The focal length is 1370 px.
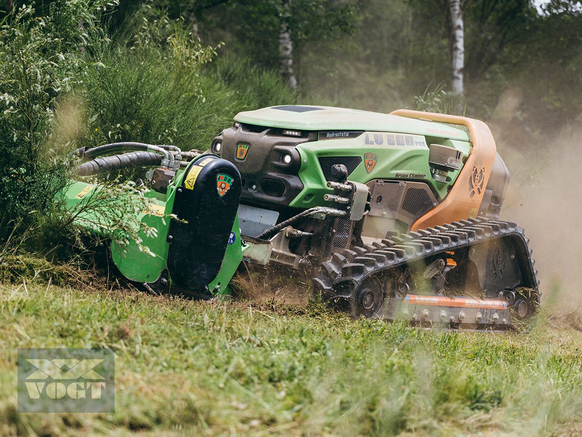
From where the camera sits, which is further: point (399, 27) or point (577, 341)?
point (399, 27)

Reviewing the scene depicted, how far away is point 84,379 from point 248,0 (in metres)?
26.4

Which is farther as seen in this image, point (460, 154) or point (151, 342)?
point (460, 154)

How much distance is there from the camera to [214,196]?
995 centimetres

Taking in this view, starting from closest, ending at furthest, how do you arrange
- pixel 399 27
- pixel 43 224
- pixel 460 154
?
pixel 43 224, pixel 460 154, pixel 399 27

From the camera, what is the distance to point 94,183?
1083 cm

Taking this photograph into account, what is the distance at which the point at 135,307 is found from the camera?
8.82 m

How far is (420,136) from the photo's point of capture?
1295 centimetres

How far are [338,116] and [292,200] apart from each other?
3.78 ft

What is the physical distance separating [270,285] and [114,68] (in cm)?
556

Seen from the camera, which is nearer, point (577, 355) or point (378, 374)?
point (378, 374)

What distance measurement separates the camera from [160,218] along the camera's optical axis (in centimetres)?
1005

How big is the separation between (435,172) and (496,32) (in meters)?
34.3

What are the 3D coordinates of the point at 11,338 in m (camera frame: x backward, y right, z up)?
(-6.94, -1.42, -0.61)

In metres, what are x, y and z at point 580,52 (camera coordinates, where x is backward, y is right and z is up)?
(-42.78, 9.05, 5.20)

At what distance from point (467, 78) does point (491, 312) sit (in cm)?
3439

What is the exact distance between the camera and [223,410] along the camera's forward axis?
5.95 m

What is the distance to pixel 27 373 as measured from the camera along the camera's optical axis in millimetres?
6277

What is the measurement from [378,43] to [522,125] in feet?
117

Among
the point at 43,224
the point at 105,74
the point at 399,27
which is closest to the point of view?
the point at 43,224

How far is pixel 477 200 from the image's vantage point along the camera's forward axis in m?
14.0

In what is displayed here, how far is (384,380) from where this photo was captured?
686cm

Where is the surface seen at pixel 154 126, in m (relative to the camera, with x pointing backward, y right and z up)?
(-16.36, -1.63, 1.09)
